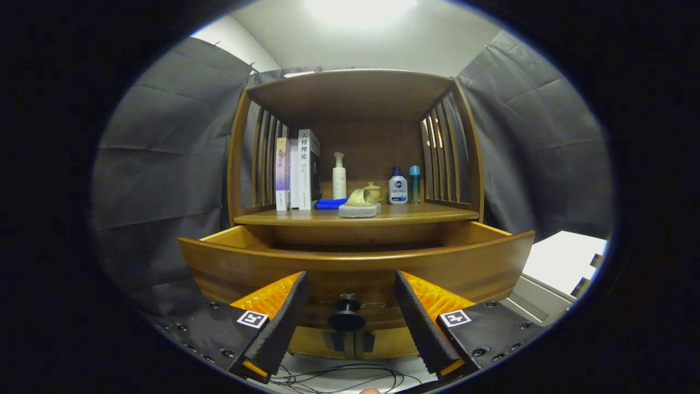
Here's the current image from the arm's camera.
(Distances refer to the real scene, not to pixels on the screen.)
distance the point at column 434, row 190 to the point at column 384, row 104 ... 36 cm.
range to the point at column 435, row 178 ... 55 cm.
camera-to-point at column 293, row 140 distance ... 50 cm.
depth reading for the point at column 214, row 133 ... 72 cm.
